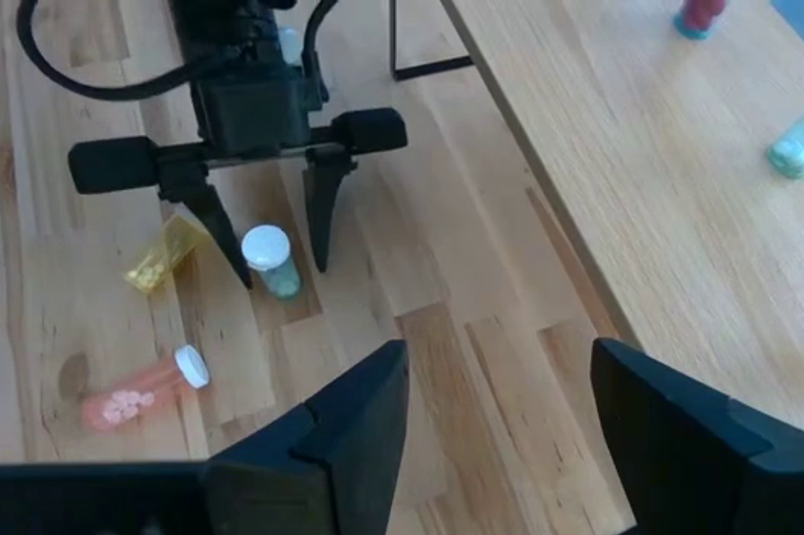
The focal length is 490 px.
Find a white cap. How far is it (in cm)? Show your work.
Position in the image: (189, 362)
Edges: (181, 348), (203, 385)
Size in the image = sqrt((203 - 181)^2 + (385 - 348)^2) = 43 px
Real size ≈ 2.6 cm
Depth = focal length * real size / size in the image = 490 * 2.6 / 43 = 29.6 cm
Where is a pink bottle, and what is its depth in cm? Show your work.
Position in the image: (142, 392)
Edges: (83, 421), (203, 361)
Size in the image = sqrt((203 - 83)^2 + (421 - 361)^2) = 134 px
Real size ≈ 7.6 cm
Depth = focal length * real size / size in the image = 490 * 7.6 / 134 = 27.8 cm
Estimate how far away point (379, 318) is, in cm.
33.9
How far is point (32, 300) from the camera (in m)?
0.314
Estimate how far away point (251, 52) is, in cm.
24.4
